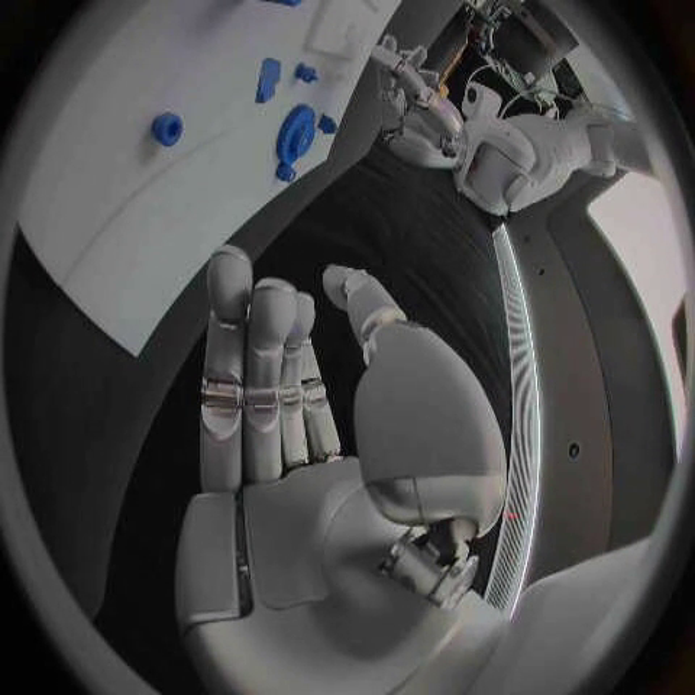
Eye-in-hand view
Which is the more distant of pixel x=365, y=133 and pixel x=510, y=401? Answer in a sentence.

That would be pixel x=510, y=401.

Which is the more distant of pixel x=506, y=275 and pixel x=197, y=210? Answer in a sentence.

That would be pixel x=506, y=275.

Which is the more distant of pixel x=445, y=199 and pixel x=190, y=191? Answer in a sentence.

That would be pixel x=445, y=199.

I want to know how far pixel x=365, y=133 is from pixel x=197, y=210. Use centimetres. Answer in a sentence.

My estimate is 49.7cm.

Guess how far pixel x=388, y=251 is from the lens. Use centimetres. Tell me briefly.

100.5cm, roughly.

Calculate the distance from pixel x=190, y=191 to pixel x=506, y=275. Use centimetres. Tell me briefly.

Close to 238.6cm.

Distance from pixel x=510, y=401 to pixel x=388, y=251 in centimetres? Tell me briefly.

Somewhere around 136.8cm.

